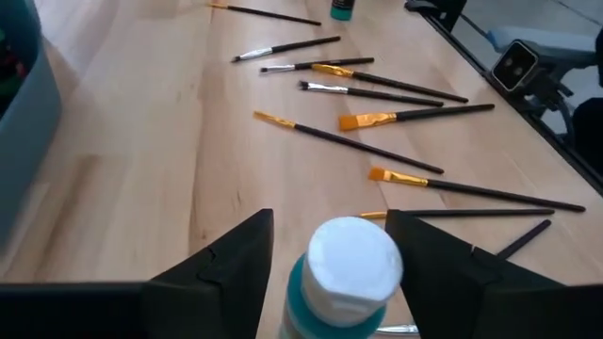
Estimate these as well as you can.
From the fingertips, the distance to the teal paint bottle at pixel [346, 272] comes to 3.0 cm.
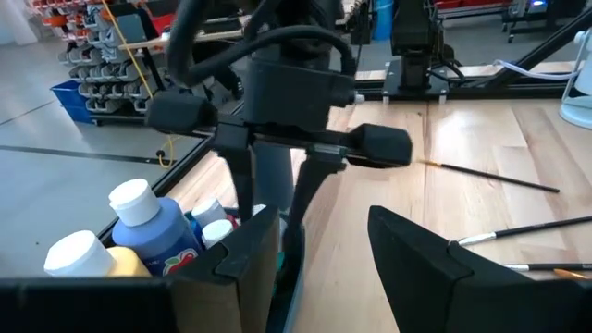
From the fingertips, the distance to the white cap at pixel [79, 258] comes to 14.1 cm.
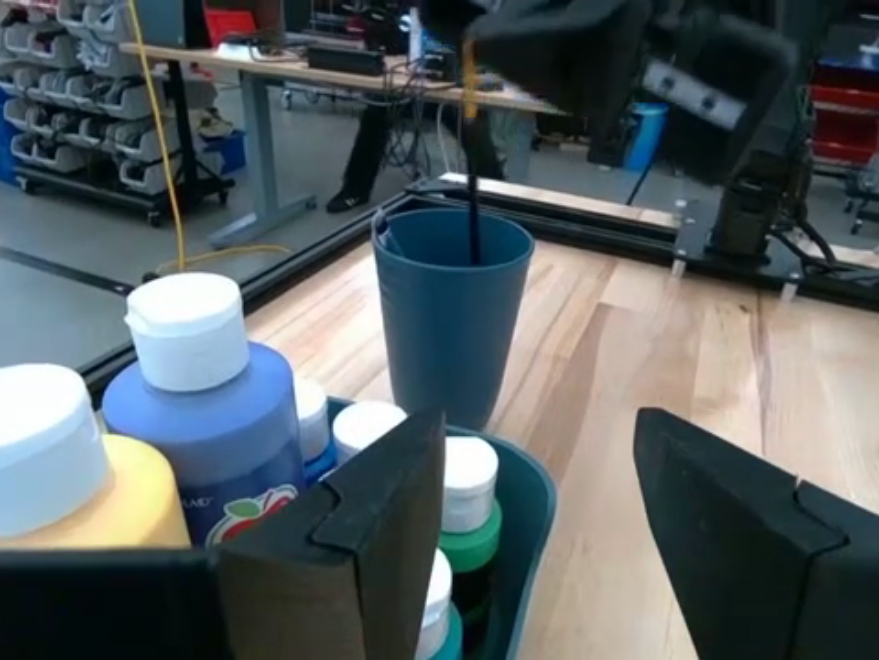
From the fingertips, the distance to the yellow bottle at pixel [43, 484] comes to 9.3 cm.
